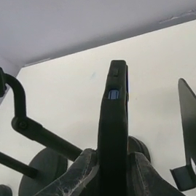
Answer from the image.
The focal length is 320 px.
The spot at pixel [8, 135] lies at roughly 763 mm from the camera.
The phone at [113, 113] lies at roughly 131 mm from the camera.
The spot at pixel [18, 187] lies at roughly 578 mm from the camera.
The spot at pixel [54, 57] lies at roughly 860 mm from the camera.
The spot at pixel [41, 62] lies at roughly 895 mm from the camera.
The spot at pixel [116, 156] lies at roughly 121 mm from the camera.
